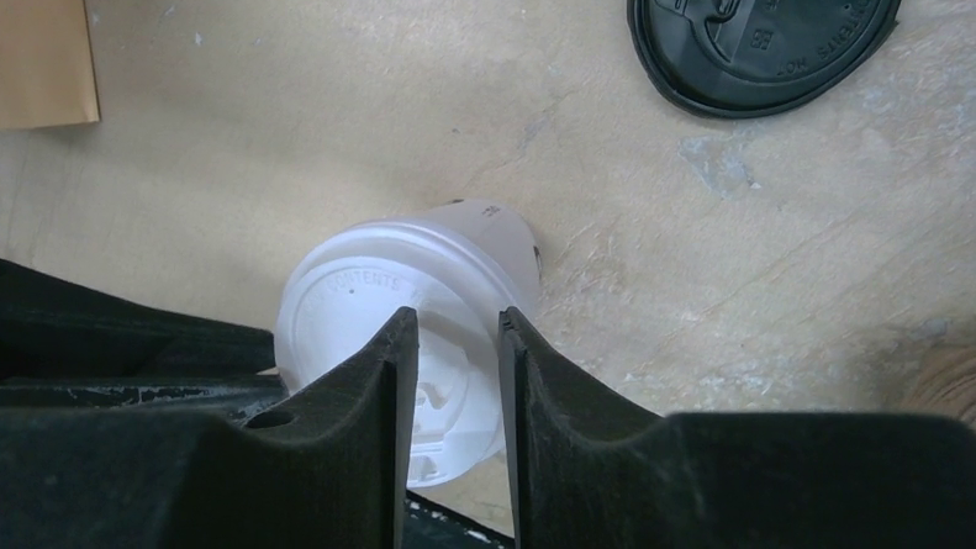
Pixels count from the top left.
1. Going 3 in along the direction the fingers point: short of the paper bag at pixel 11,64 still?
Yes
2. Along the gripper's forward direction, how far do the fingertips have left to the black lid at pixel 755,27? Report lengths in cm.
10.4 cm
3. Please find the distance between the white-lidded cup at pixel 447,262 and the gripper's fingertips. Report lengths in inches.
0.6 in
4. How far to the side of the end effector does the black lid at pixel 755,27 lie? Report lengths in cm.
10.7 cm to the right
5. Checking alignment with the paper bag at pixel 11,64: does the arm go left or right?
Left
